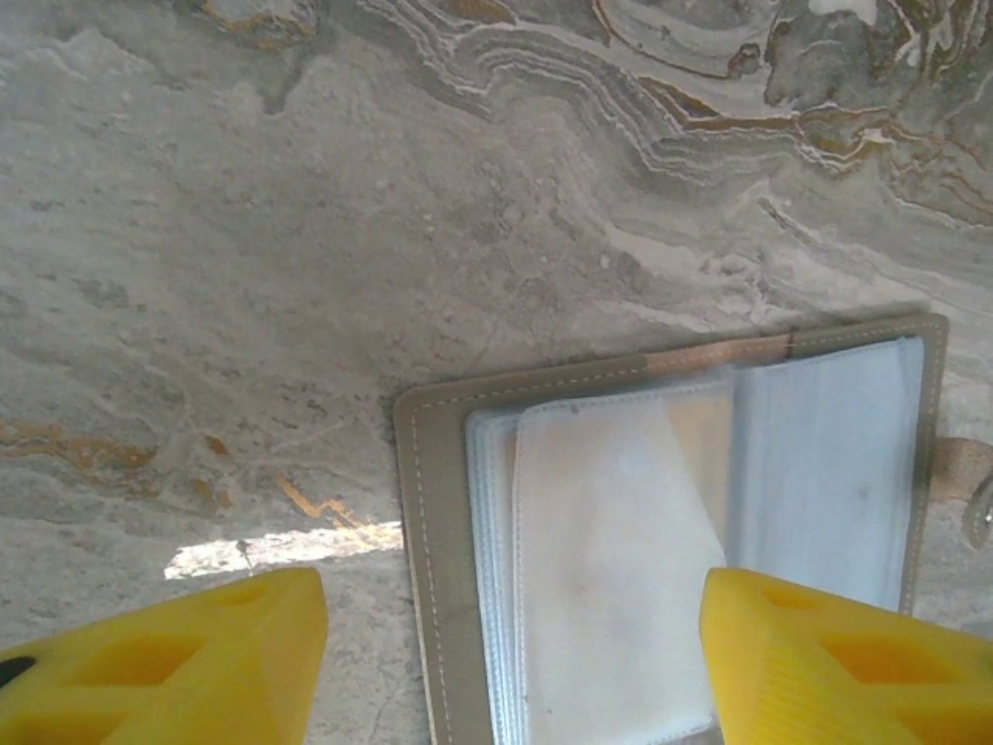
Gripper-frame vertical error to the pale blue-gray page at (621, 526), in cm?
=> down 2.5
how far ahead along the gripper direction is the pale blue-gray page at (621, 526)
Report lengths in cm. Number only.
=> 4.8
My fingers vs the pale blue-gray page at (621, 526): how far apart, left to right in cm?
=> right 2.6
